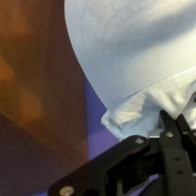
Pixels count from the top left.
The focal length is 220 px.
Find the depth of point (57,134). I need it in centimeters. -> 37.0 cm
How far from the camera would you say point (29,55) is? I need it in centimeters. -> 37.8 cm
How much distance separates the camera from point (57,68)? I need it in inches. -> 18.5 in
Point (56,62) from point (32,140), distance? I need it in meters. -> 0.216 m
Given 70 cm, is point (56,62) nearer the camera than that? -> yes
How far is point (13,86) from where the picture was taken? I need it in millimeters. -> 305 mm
